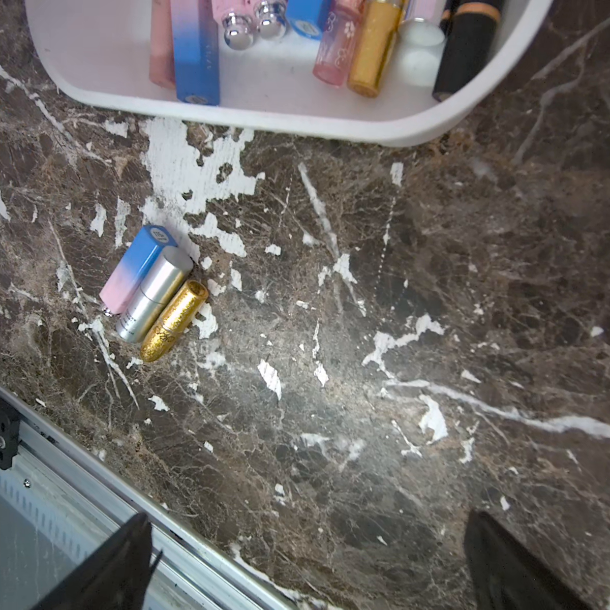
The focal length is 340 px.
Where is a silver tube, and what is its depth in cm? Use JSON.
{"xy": [156, 296], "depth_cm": 23.7}
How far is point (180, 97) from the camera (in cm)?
20.5
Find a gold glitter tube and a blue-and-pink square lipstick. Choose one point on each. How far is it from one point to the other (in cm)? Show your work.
Gold glitter tube: pixel (175, 322), depth ≈ 24.1 cm
Blue-and-pink square lipstick: pixel (138, 269), depth ≈ 24.1 cm
Difference in the image plane ≈ 4.3 cm
Depth difference = 24.1 − 24.1 = 0.0 cm
Straight-line distance = √(difference in the image plane² + depth difference²) = √(4.3² + 0.0²) = 4.3 cm
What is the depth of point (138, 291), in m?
0.243
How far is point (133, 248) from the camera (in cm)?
24.0
